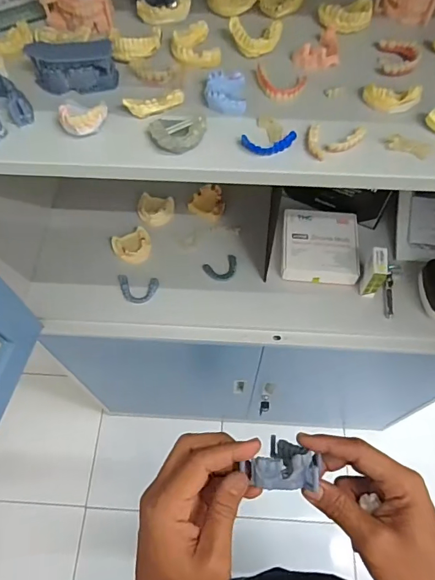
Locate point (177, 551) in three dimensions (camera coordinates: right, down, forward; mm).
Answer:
(-29, 189, 317)

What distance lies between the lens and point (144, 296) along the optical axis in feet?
2.666

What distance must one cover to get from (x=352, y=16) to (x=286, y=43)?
0.274 feet

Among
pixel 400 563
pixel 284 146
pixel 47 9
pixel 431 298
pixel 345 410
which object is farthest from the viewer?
pixel 345 410

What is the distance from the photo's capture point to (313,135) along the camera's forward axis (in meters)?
0.449

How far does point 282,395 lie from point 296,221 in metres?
0.824

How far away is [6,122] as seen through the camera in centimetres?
47.2

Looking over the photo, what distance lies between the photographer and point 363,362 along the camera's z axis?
1338 millimetres

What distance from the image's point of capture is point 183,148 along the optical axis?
0.443 meters

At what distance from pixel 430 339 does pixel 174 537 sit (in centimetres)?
61.7

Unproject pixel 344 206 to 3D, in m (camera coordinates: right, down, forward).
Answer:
(0.252, -0.166, 0.866)

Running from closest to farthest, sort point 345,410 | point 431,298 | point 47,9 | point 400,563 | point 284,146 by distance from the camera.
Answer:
point 400,563 < point 284,146 < point 47,9 < point 431,298 < point 345,410

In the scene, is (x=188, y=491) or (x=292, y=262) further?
(x=292, y=262)

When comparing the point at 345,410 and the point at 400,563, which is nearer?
the point at 400,563

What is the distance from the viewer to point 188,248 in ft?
2.820

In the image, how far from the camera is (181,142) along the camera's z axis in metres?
0.440

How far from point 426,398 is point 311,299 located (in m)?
0.618

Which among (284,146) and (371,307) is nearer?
(284,146)

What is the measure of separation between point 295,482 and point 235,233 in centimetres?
57.3

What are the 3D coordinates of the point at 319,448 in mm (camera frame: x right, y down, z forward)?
(85, 133, 369)

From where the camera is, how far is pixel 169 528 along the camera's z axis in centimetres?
32.3

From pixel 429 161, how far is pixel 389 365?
956 millimetres

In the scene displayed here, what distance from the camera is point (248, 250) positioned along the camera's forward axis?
84.4 cm
